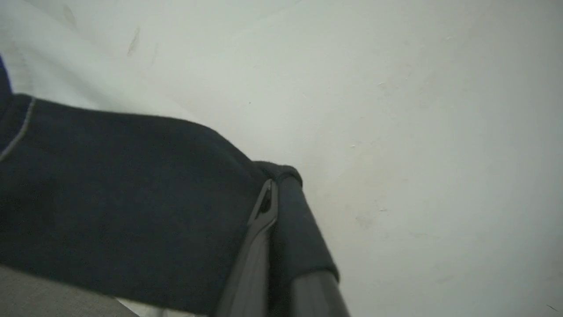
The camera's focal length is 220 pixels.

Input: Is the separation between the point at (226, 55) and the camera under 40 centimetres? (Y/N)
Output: Y
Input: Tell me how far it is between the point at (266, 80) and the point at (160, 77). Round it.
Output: About 10 centimetres
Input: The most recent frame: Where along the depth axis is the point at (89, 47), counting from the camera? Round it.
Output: About 19 centimetres
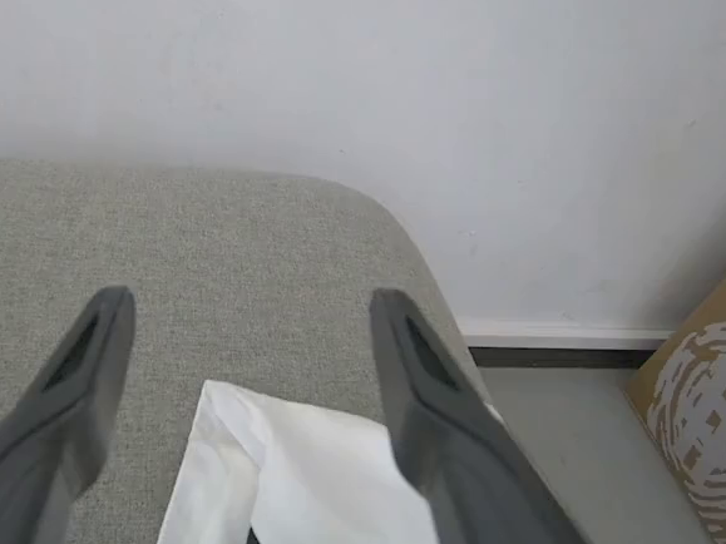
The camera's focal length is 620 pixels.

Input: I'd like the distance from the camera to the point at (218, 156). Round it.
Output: About 55 centimetres
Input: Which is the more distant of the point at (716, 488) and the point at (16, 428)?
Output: The point at (716, 488)
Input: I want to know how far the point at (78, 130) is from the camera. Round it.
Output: About 50 centimetres
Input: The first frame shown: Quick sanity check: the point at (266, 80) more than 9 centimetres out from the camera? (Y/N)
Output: Y
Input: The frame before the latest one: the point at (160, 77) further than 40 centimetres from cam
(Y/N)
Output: N
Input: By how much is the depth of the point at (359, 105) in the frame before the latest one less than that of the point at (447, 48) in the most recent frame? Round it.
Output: 33 centimetres
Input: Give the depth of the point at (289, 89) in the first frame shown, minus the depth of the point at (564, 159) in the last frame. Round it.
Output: -44 centimetres
